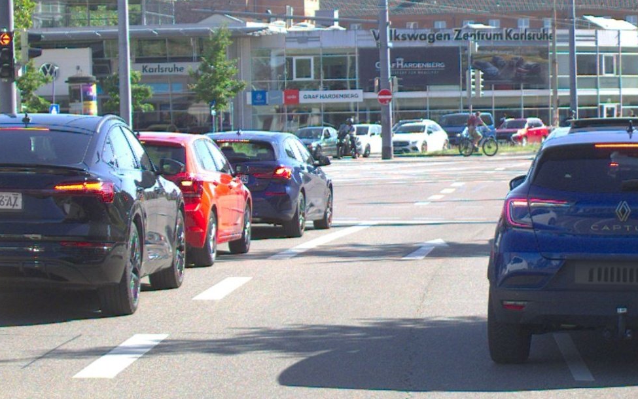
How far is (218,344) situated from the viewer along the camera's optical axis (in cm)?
1582

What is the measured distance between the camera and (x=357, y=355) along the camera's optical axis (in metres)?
15.2

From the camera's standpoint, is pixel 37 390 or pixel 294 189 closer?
pixel 37 390

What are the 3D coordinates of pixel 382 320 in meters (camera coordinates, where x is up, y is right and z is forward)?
(-0.96, 0.51, 17.99)

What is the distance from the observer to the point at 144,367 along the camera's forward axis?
1436 centimetres

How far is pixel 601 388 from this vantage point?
13385 mm

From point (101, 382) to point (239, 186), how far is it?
11205 mm

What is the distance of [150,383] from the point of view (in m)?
13.5

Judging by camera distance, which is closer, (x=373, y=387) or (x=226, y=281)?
(x=373, y=387)

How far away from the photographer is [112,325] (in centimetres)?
1729

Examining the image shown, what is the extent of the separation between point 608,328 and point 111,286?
5306 millimetres

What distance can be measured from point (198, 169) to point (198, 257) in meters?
1.27

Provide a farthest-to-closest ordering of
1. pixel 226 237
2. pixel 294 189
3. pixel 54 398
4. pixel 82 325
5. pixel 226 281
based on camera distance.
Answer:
pixel 294 189
pixel 226 237
pixel 226 281
pixel 82 325
pixel 54 398

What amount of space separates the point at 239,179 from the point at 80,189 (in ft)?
24.4

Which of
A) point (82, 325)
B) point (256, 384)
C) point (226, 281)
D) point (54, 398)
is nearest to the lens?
point (54, 398)

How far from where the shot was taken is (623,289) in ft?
44.9

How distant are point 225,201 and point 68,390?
35.6 ft

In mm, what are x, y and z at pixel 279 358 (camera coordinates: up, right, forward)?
(-1051, -262, 14920)

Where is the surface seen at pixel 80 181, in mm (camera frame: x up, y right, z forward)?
(137, -1849, 17409)

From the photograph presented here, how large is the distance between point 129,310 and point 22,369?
3.87 metres

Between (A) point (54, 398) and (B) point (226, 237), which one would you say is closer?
(A) point (54, 398)

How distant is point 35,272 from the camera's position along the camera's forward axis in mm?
17242

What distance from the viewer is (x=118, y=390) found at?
43.1ft
